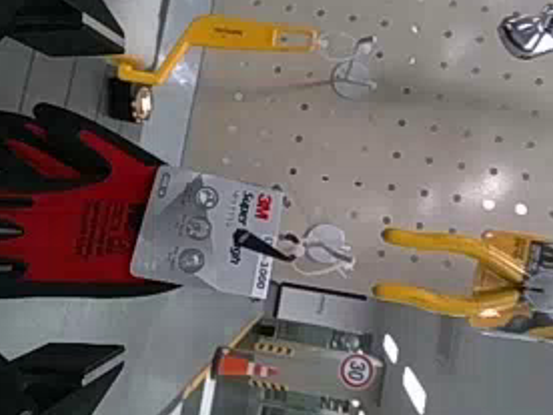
(1) Compute the depth of the gloves at (75,203) in camera coordinates. (in meters) Round it.
Solution: Roughly 0.29 m
(2) In three-dimensional space, how far apart are the surface at (261,133) and the surface at (515,9) in meters? Round it.
Solution: Roughly 0.25 m
